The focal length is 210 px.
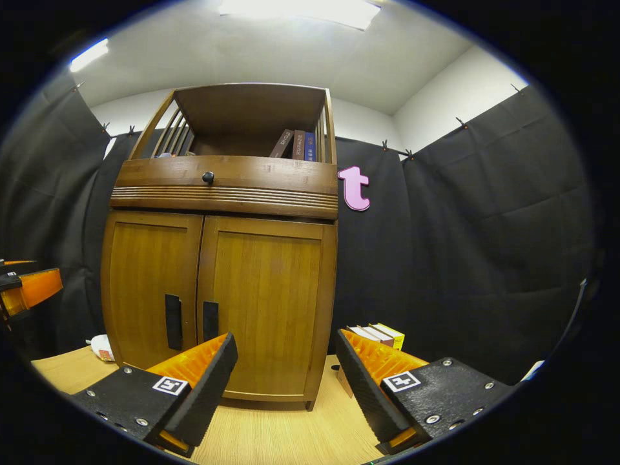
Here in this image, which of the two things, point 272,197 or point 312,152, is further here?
point 312,152

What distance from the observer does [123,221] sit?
35.0 cm

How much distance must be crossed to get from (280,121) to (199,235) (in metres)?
0.676

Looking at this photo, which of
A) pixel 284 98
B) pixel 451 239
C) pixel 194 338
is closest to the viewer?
pixel 194 338

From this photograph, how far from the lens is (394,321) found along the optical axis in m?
0.943

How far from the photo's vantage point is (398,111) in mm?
1916

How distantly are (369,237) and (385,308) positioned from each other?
0.420 metres

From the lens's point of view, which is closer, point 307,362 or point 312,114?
point 307,362

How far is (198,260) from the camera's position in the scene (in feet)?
1.235

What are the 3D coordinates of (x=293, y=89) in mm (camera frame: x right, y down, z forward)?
(-38, -598, 590)

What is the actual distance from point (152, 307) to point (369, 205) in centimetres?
106.2

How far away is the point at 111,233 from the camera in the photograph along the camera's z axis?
33.9 cm

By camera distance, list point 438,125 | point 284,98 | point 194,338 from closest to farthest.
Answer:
1. point 194,338
2. point 284,98
3. point 438,125

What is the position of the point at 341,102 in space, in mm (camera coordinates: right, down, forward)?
(411, -1666, 1901)

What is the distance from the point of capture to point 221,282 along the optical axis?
37.7 cm

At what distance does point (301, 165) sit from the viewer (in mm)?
468

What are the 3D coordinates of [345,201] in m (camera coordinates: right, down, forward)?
(0.188, -0.184, 1.054)

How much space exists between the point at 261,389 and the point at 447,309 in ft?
2.999

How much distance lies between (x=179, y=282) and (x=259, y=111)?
0.769m

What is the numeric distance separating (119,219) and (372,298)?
1.061 metres

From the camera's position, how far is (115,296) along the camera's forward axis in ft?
1.022

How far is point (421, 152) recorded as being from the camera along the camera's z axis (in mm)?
1139

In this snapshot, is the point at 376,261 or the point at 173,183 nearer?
the point at 173,183
